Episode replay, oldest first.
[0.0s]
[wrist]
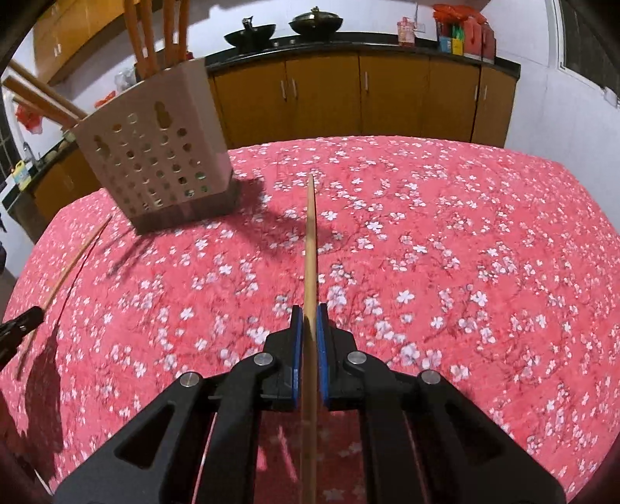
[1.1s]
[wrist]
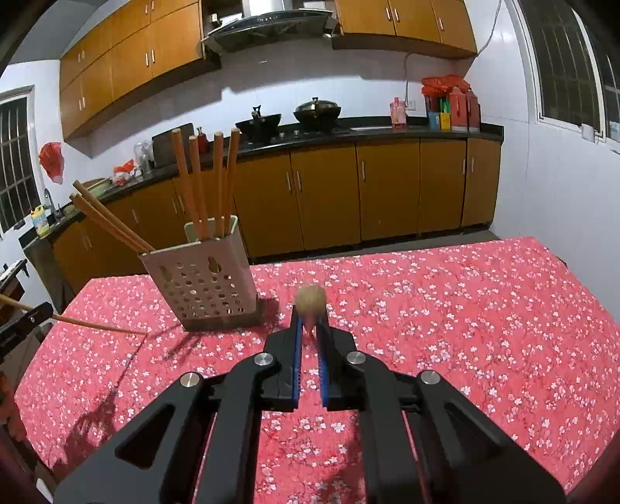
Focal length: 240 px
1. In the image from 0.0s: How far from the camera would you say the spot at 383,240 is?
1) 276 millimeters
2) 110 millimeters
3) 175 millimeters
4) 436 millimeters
3
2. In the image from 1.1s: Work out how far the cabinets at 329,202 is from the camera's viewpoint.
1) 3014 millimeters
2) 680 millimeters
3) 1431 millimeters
3
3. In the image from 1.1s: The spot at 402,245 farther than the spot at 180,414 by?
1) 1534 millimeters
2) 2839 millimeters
1
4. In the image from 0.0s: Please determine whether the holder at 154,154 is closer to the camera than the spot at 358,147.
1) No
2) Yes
2
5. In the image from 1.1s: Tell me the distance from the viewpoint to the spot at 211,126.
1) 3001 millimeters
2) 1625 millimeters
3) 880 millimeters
2
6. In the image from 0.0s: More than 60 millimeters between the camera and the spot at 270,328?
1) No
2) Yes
2
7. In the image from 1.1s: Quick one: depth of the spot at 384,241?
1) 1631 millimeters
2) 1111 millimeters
1
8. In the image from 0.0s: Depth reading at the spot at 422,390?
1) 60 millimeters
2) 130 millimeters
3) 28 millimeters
1
